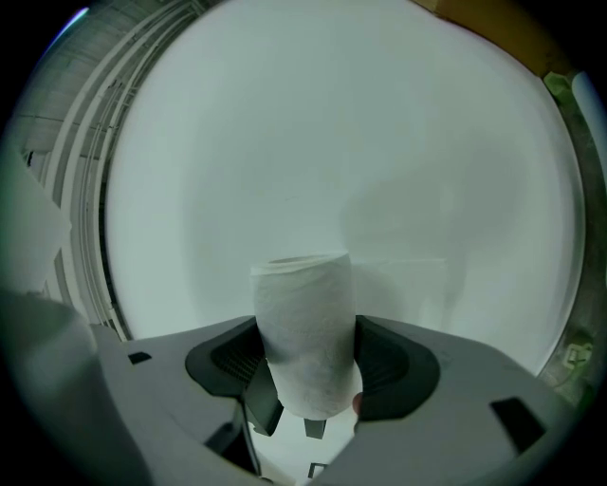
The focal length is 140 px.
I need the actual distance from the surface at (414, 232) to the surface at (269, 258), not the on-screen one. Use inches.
6.6 in
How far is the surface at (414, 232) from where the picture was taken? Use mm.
132 mm
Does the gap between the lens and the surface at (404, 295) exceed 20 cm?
No
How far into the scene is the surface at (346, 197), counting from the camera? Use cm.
14.5 cm
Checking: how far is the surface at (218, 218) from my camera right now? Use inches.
7.3 in
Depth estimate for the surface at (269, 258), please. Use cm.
17.1 cm
